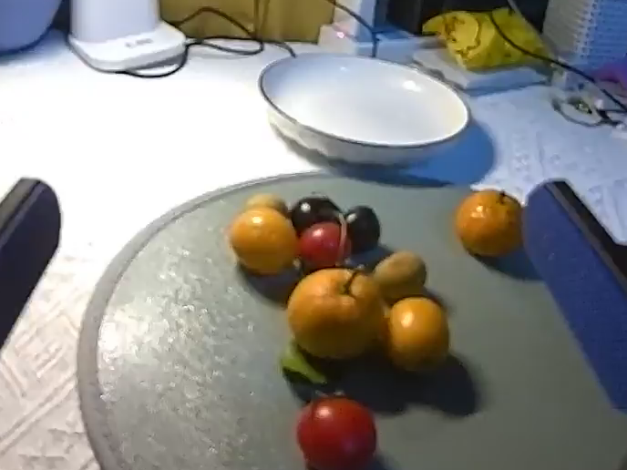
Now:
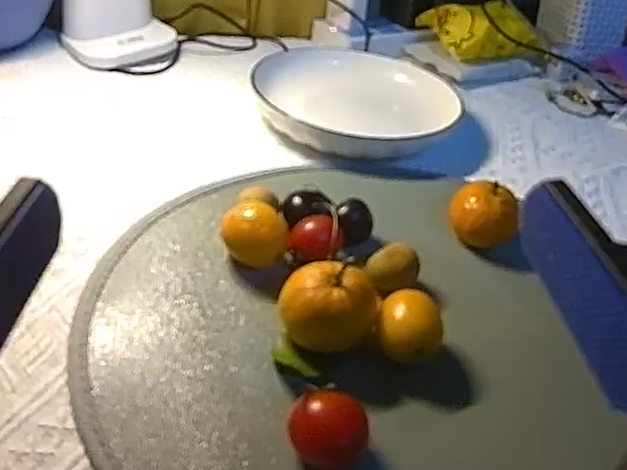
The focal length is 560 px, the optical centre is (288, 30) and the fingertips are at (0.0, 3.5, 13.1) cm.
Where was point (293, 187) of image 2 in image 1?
[302, 194]
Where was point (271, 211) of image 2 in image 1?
[279, 218]
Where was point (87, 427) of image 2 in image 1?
[97, 432]
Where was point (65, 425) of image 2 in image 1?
[74, 430]
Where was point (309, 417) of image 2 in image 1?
[317, 424]
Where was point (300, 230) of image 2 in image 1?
[308, 237]
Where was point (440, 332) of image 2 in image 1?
[447, 340]
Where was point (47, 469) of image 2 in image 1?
out of view
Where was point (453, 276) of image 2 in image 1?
[459, 284]
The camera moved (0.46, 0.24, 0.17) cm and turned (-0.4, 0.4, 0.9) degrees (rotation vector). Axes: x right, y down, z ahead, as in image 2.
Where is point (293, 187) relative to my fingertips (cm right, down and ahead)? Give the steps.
Match in image 1: (302, 194)
Lens distortion: small
Corrected for the turn = (302, 194) rotated by (0.4, -0.4, -0.9) degrees = (301, 190)
Disparity in x = 301 - 293 = 8 px, too small to triangulate
Depth by eye ≈ 35.5 cm
Right of the camera ≈ 0.4 cm
Down from the camera ≈ 10.2 cm
From the fingertips = (right, down, depth) - fingertips = (0.4, 10.2, 35.5) - (0.0, 3.5, 13.1) = (0.4, 6.7, 22.4) cm
Between the fingers? no
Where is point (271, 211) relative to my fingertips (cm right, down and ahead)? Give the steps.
Match in image 1: (279, 218)
Lens distortion: small
Corrected for the turn = (279, 218) rotated by (0.4, -0.4, -0.9) degrees = (278, 214)
Disparity in x = 278 - 271 = 7 px, too small to triangulate
Depth by eye ≈ 27.8 cm
Right of the camera ≈ -0.9 cm
Down from the camera ≈ 9.4 cm
From the fingertips = (right, down, depth) - fingertips = (-0.9, 9.4, 27.8) - (0.0, 3.5, 13.1) = (-0.9, 5.9, 14.7) cm
Between the fingers? no
